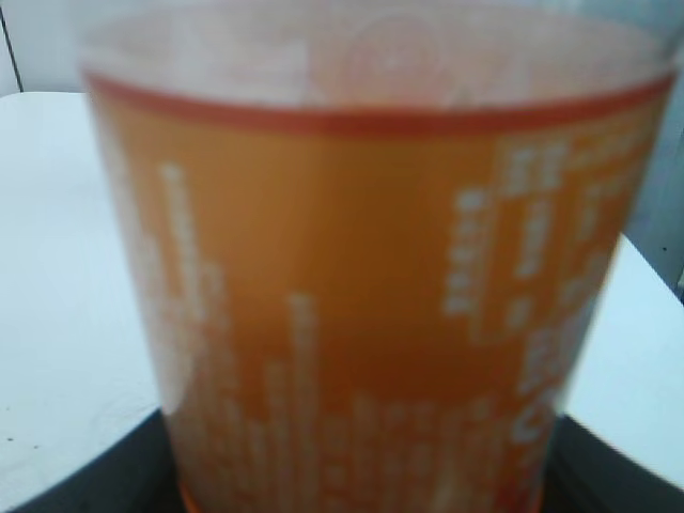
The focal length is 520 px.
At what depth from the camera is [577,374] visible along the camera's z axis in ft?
0.826

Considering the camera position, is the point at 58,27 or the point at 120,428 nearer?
the point at 120,428

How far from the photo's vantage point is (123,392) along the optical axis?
23.5cm

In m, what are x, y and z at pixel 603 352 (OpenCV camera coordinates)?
(0.131, 0.057, 0.265)

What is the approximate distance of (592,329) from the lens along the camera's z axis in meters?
0.281

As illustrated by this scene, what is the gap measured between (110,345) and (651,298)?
29.4 cm

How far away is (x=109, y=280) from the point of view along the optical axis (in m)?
0.307

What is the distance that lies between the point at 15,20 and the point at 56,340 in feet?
1.594

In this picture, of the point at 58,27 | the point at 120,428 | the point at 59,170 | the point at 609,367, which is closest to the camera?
the point at 120,428

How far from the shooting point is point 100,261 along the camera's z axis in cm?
32.4

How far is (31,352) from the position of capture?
25.6cm

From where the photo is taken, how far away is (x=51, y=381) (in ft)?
0.789

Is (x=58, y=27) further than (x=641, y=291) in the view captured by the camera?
Yes

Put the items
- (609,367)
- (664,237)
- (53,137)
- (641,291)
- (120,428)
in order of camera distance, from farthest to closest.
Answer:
(664,237)
(53,137)
(641,291)
(609,367)
(120,428)

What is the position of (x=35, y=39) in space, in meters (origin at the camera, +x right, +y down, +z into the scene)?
(-0.343, -0.224, 0.594)

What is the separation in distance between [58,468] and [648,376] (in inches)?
10.19

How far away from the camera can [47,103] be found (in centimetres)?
58.2

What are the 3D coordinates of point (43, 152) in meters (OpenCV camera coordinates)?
(-0.263, -0.076, 0.467)

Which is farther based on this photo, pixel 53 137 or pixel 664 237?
pixel 664 237

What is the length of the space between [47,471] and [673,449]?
248 millimetres

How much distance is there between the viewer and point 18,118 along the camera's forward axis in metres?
0.538

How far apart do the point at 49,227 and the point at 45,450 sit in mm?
191

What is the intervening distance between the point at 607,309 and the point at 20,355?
304 millimetres
